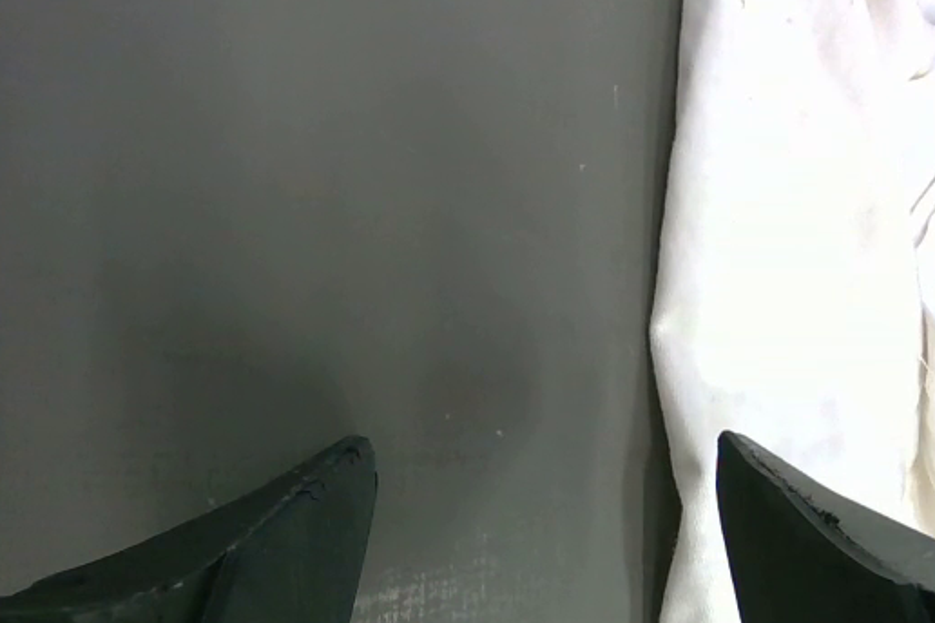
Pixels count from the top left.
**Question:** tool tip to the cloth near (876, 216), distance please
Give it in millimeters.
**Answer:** 137 mm, roughly.

